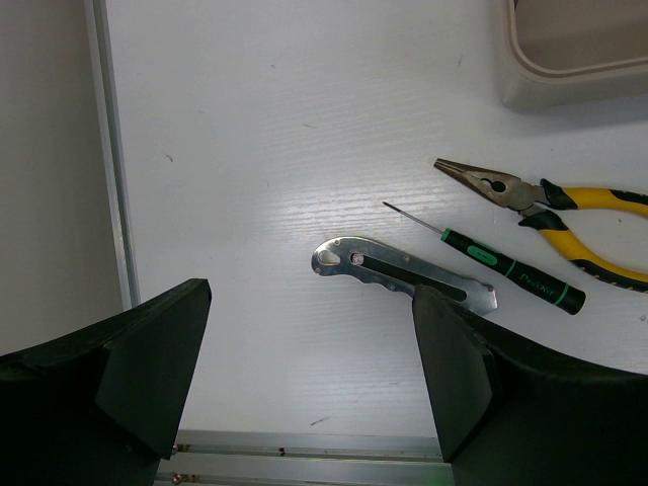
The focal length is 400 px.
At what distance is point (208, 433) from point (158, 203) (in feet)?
0.683

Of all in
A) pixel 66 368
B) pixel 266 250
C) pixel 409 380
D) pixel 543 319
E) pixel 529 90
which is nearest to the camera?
pixel 66 368

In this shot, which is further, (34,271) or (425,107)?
(34,271)

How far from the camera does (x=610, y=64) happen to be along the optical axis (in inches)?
6.27

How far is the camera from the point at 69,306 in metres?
0.357

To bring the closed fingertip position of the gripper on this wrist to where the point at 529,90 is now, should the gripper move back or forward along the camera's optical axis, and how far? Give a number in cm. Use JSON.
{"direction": "forward", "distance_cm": 5.8}

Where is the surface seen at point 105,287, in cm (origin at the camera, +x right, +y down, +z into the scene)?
(-20.7, 3.8, 37.4)

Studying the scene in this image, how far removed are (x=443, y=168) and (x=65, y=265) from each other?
0.334 meters

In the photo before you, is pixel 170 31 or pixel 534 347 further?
pixel 170 31

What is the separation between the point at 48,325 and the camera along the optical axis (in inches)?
13.37

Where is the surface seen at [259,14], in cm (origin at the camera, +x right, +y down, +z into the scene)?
(-5.1, -18.4, 31.3)

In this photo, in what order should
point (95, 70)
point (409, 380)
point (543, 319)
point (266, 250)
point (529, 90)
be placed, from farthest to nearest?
point (95, 70) > point (266, 250) > point (409, 380) > point (543, 319) > point (529, 90)

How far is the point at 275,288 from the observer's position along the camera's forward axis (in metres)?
0.322

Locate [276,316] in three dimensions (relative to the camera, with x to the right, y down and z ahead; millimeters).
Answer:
(-38, 57, 323)

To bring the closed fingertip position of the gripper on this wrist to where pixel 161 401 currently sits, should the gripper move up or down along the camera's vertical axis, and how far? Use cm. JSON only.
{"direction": "down", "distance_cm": 2.6}

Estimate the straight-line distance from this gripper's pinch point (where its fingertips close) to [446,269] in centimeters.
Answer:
16.5

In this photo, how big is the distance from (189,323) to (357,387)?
0.687 ft

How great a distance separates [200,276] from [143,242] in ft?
0.214

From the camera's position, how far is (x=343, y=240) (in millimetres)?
294

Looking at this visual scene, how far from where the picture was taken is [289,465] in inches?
12.95

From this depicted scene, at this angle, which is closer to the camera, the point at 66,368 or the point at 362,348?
the point at 66,368

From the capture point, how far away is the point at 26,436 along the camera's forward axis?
0.202 feet

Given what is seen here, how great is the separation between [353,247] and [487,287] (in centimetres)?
9.8

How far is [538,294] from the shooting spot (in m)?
0.261

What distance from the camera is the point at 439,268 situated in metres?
0.282

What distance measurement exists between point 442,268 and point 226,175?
0.187m

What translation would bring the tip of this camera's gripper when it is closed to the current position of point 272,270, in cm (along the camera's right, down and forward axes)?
(-3.5, 0.3, 17.3)
